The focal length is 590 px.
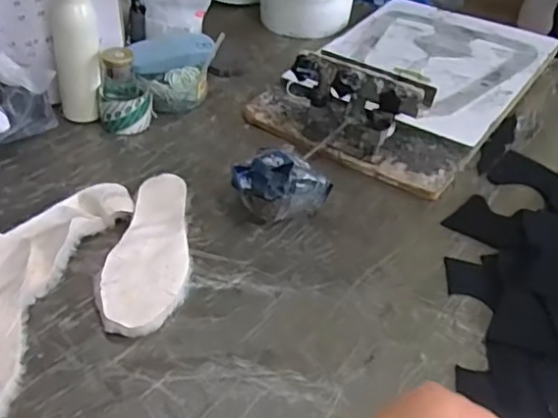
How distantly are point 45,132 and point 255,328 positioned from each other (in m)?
0.498

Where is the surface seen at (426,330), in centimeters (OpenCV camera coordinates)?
(15.9, 13.2, 65.6)

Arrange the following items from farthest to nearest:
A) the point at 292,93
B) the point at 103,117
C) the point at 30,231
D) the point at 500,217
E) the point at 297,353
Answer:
the point at 292,93, the point at 103,117, the point at 500,217, the point at 30,231, the point at 297,353

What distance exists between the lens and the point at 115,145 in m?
0.894

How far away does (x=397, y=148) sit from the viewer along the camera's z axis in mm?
911

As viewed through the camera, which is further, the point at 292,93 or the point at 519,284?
the point at 292,93

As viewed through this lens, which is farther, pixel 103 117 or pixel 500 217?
pixel 103 117

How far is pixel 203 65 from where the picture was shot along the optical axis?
0.970 metres

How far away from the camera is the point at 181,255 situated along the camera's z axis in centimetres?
69.4

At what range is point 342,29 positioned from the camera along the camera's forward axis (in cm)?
124.3

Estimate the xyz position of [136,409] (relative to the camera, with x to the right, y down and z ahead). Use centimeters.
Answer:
(-13.6, 19.2, 55.0)

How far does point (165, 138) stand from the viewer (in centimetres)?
92.3

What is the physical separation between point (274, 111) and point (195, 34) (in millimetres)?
199

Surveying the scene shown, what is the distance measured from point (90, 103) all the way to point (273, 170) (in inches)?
14.79

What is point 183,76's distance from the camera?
955 mm

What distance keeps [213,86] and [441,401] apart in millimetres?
850

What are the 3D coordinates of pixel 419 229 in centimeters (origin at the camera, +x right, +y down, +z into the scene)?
(18.4, 2.7, 79.3)

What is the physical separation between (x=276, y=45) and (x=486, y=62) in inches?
15.55

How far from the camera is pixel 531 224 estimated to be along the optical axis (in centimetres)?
78.6

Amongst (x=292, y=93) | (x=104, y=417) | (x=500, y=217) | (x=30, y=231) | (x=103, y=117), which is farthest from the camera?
(x=292, y=93)

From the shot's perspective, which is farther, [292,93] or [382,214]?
[292,93]

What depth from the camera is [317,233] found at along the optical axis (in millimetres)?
774

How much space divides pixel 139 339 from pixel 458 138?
581 millimetres
